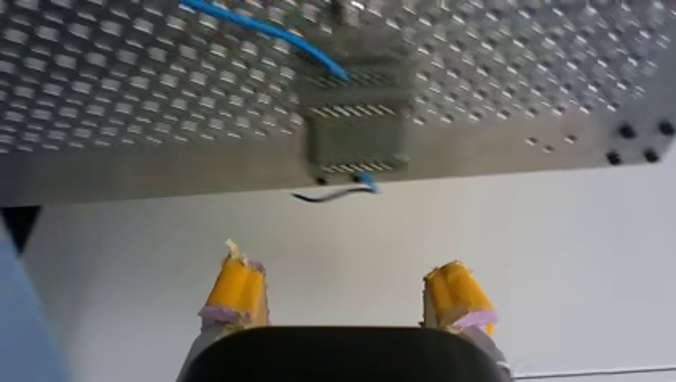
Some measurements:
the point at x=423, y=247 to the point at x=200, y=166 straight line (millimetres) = 582
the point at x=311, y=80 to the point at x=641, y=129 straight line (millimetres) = 256
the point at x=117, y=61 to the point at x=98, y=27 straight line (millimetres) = 24
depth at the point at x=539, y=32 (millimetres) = 301
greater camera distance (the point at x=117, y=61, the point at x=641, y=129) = point at x=641, y=129
